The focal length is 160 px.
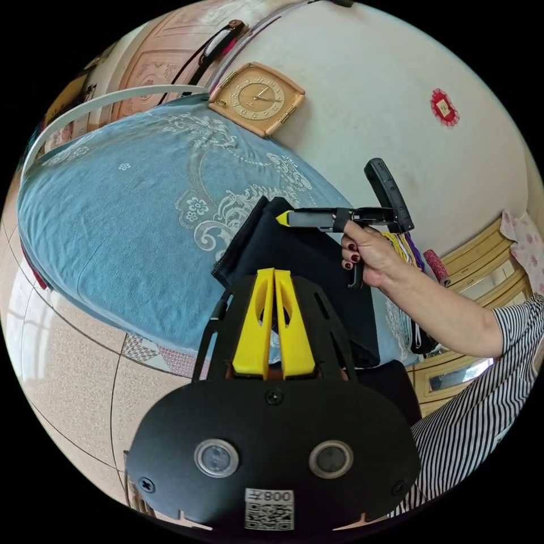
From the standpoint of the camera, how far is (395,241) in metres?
1.062

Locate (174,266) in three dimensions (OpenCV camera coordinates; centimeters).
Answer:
(-15.5, -1.8, 22.2)

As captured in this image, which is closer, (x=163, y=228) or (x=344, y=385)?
(x=344, y=385)

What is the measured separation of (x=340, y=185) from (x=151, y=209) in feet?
4.149

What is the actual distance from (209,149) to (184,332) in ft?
1.769

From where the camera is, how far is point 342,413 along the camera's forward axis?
0.133 ft

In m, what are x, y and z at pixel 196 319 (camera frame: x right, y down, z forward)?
(-0.117, 0.063, 0.221)

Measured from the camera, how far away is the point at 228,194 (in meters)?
0.363

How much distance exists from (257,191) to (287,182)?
0.237 meters

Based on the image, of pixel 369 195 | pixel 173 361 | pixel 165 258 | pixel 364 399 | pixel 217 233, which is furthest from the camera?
pixel 369 195

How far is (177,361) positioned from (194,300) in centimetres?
71.2

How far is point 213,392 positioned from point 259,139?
101.9 centimetres

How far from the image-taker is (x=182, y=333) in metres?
0.210

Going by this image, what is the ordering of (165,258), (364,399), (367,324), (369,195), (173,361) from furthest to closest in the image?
1. (369,195)
2. (173,361)
3. (367,324)
4. (165,258)
5. (364,399)

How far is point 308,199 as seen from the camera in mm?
657

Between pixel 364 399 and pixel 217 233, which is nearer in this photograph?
pixel 364 399

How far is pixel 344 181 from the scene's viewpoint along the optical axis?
1.022 metres

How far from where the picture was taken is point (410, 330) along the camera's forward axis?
76.5 centimetres

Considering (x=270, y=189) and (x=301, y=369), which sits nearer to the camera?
(x=301, y=369)

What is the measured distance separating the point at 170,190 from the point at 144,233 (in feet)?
0.407

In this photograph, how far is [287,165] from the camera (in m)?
0.714

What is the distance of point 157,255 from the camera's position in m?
0.209

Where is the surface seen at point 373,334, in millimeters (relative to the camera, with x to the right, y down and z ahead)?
(295, 167, 403)
